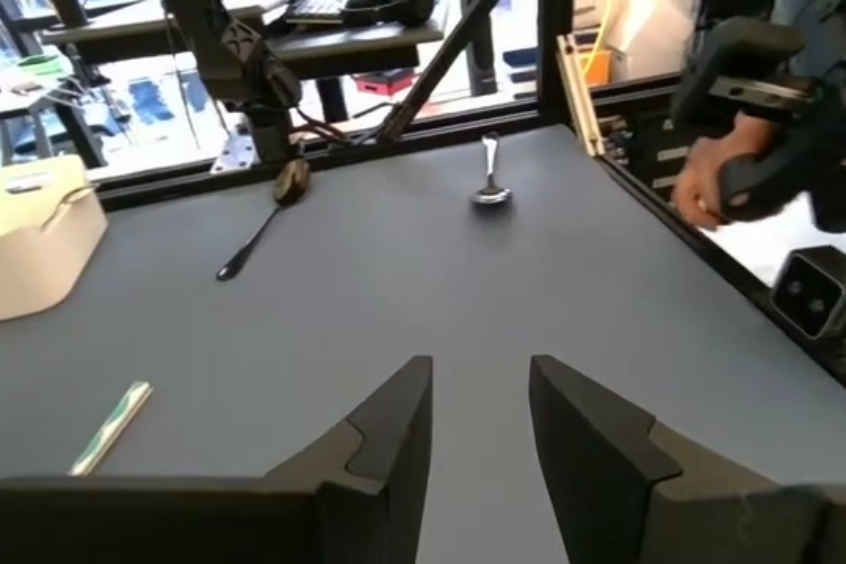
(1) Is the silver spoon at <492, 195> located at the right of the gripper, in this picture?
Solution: Yes.
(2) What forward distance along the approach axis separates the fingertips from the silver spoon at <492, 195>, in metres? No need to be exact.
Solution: 0.42 m.
